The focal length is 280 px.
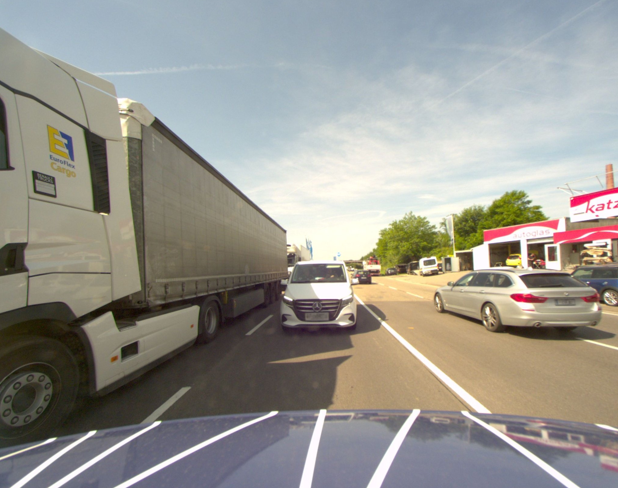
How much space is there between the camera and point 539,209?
120ft

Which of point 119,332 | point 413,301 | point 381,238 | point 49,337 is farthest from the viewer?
point 381,238

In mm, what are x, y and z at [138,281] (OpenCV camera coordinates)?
(-2347, 536, 3932)

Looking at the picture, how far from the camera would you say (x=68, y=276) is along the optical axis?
2941mm

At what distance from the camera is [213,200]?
21.8 feet

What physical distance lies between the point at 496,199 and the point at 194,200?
46369 millimetres

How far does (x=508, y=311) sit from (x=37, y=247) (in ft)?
24.0

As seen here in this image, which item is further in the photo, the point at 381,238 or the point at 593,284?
the point at 381,238

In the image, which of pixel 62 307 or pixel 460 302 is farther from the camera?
pixel 460 302

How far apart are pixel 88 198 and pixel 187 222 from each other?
2.10 m

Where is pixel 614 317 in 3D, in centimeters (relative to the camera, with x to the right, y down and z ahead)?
(473, 112, 390)

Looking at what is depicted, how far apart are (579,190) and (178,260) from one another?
24.1 m

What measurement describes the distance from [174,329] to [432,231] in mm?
56807

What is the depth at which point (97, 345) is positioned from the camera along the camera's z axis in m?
3.18

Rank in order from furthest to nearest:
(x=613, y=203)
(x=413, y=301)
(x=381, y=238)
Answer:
(x=381, y=238), (x=613, y=203), (x=413, y=301)

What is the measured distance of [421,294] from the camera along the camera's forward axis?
53.5ft

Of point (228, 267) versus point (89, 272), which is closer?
point (89, 272)

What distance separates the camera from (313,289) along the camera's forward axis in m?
6.99

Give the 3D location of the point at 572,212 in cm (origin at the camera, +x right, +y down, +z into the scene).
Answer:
(1598, -188, 1608)

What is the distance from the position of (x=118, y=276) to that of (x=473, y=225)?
161 ft

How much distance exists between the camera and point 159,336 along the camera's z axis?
423cm

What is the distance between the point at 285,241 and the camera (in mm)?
16748

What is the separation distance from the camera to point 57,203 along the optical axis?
2.93 metres
